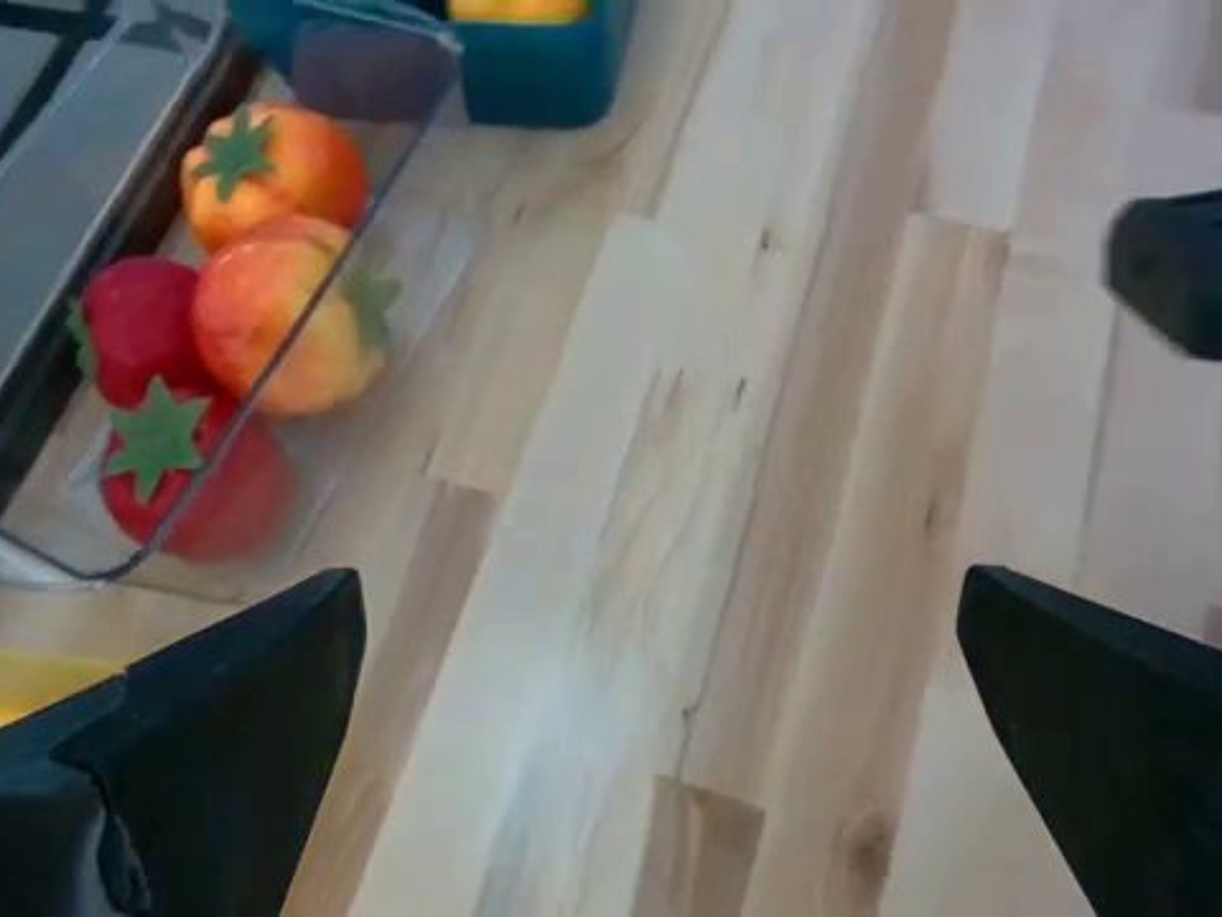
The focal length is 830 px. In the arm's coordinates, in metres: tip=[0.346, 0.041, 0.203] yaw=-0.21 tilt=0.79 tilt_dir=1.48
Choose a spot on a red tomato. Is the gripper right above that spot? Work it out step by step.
Red tomato: pixel (166, 434)
Going straight down, the gripper lands at: (686, 760)
Error right in the image ≈ -0.182 m
Error up in the image ≈ 0.110 m
Image right, in the arm's axes = (cos(yaw), sin(yaw)) = (cos(-0.21), sin(-0.21)) = (0.978, -0.208)
Image up, in the arm's axes = (-sin(yaw), cos(yaw)) = (0.208, 0.978)
Move = error right · image right + error up · image up = -0.182 · (0.978, -0.208) + 0.110 · (0.208, 0.978) = (-0.155, 0.145) m
Target = tip + move = (0.346, 0.041) + (-0.155, 0.145) = (0.191, 0.186) m
Distance to move = √((-0.155)² + 0.145²) = 0.212 m
Lined up (within 0.02 m)? 0.212 ≥ 0.02, so no
